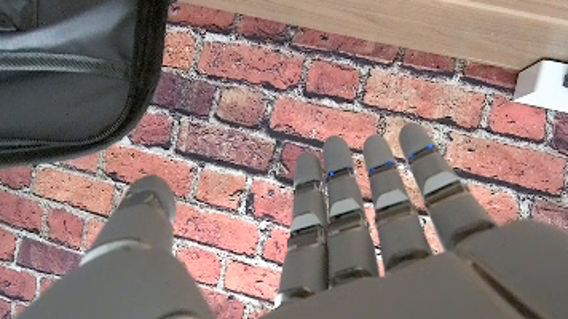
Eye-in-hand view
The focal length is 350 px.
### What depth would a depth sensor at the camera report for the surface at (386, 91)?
about 58.5 cm

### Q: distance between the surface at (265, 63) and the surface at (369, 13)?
about 19.4 cm

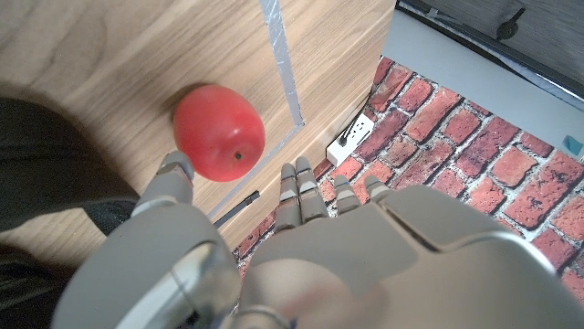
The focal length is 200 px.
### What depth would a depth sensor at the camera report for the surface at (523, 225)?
about 44.0 cm

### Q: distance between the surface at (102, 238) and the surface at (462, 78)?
about 173.6 cm

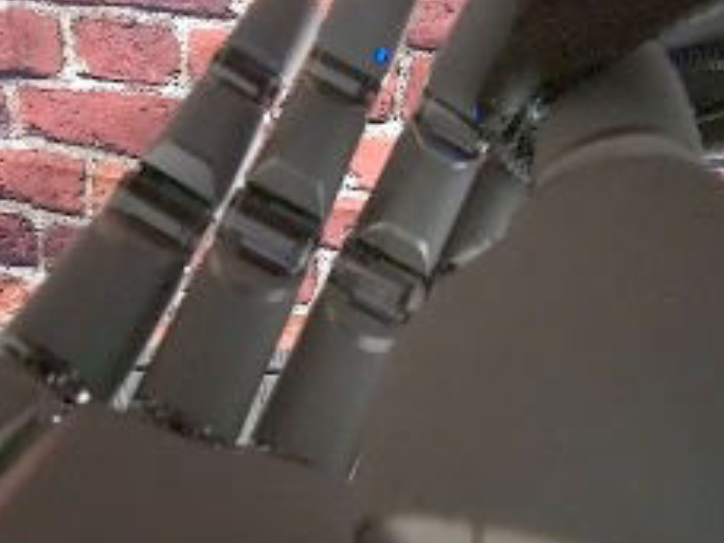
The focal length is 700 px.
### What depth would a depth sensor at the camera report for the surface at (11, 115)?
about 62.6 cm

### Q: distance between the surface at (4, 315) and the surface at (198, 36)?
about 37.5 cm

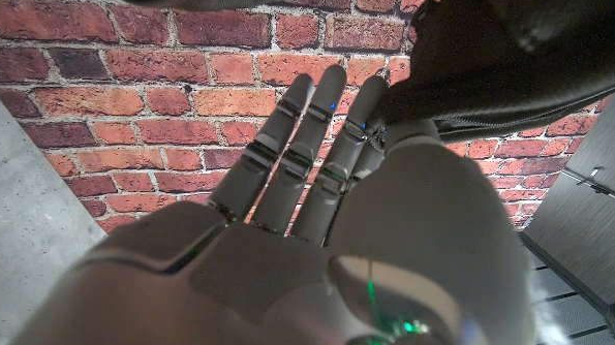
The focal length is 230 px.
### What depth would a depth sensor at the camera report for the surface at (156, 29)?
about 48.3 cm

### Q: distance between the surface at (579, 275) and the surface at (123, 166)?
about 261.8 cm

